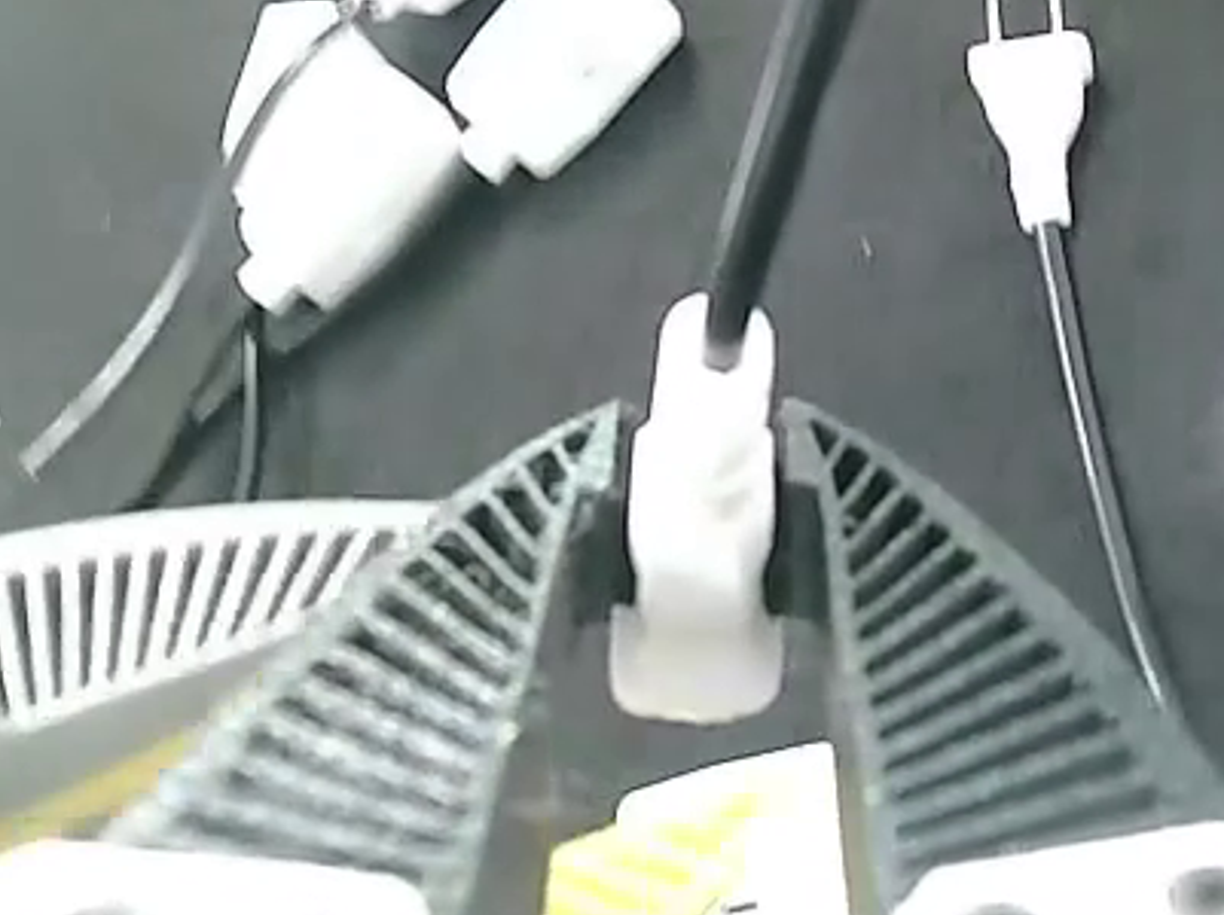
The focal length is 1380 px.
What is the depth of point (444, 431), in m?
0.287
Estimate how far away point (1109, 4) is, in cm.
28.6
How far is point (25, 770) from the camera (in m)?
0.131
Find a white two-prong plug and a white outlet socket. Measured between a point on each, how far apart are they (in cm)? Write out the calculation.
White two-prong plug: at (697, 571), depth ≈ 11.9 cm
White outlet socket: at (737, 834), depth ≈ 13.3 cm
Gap across the image ≈ 2.8 cm
Depth gap = 13.3 - 11.9 = 1.4 cm
Straight-line distance = √(gap across the image² + depth gap²) = √(2.8² + 1.4²) = 3.1 cm
